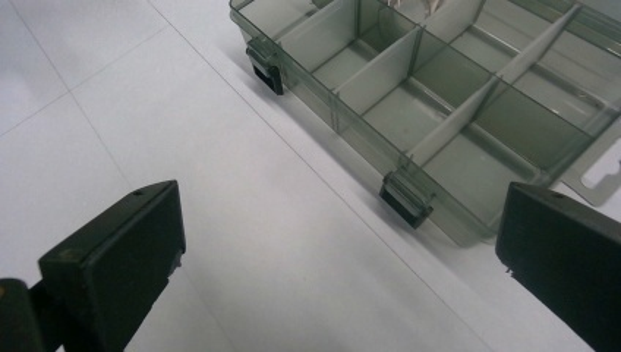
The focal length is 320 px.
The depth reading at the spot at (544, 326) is 14.5 cm.
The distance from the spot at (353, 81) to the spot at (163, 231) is 11.7 cm.
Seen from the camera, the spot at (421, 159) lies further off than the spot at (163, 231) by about 8.3 cm.
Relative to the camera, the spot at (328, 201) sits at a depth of 18.0 cm.
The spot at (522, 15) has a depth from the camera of 21.1 cm.
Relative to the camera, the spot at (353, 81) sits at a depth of 16.0 cm.
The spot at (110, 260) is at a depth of 6.0 cm.
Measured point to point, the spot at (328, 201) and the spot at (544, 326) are 11.7 cm apart.
